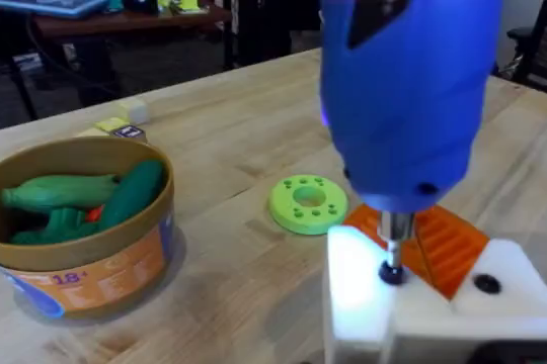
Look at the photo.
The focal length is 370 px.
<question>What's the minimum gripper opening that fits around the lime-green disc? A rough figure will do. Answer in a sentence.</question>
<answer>Width-wise, the lime-green disc comes in at 9cm.</answer>
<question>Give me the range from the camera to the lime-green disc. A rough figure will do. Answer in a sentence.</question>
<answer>Along the camera's viewing axis, the lime-green disc is 43cm out.</answer>
